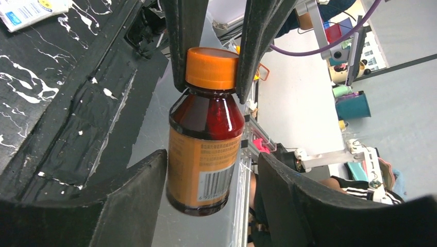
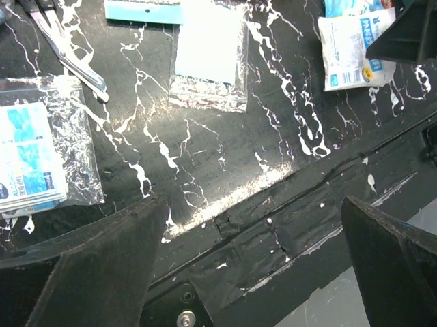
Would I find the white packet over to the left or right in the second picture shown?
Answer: Right.
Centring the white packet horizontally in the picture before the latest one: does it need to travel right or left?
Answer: Right.
